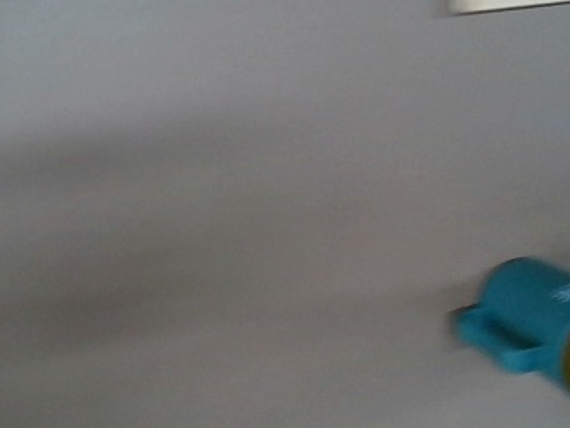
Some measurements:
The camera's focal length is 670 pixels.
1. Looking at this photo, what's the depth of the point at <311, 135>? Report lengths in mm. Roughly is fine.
465 mm
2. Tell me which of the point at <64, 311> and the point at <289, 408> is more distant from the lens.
the point at <289, 408>
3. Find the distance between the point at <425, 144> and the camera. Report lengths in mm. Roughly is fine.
497 mm
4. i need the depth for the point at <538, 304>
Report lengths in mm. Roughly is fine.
485 mm
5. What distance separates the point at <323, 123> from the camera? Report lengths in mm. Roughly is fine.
466 mm
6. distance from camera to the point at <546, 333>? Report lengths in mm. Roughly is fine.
470 mm
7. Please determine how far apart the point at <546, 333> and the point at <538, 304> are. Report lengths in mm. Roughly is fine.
23 mm
